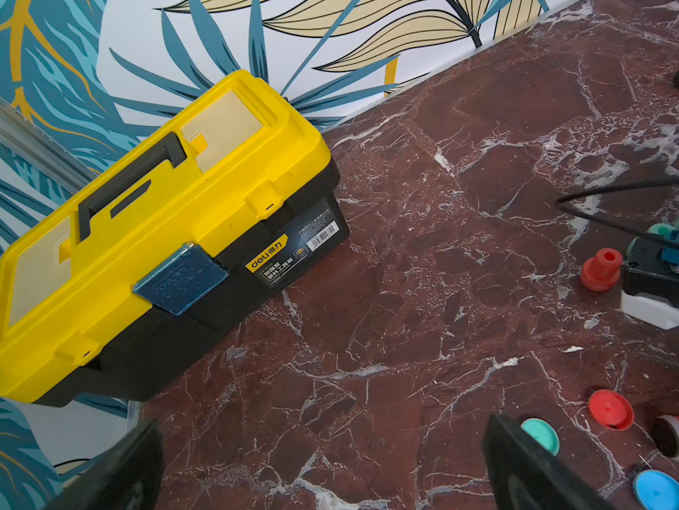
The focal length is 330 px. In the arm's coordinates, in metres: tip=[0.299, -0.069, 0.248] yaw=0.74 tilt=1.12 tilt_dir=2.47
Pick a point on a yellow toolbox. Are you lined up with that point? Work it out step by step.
Yellow toolbox: at (159, 235)
Spot straight below the gripper: (413, 472)
Error right in the image ≈ -0.171 m
Error up in the image ≈ 0.155 m
Image right, in the arm's axes = (cos(yaw), sin(yaw)) = (cos(0.74), sin(0.74)) = (0.738, 0.674)
Image up, in the arm's axes = (-sin(yaw), cos(yaw)) = (-0.674, 0.738)
Move = error right × image right + error up × image up = -0.171 × (0.738, 0.674) + 0.155 × (-0.674, 0.738) = (-0.231, -0.001) m
Goal = tip + move = (0.299, -0.069) + (-0.231, -0.001) = (0.068, -0.070) m
Length of the move = √((-0.231)² + (-0.001)²) = 0.231 m
Lined up (within 0.02 m)? 0.231 ≥ 0.02, so no
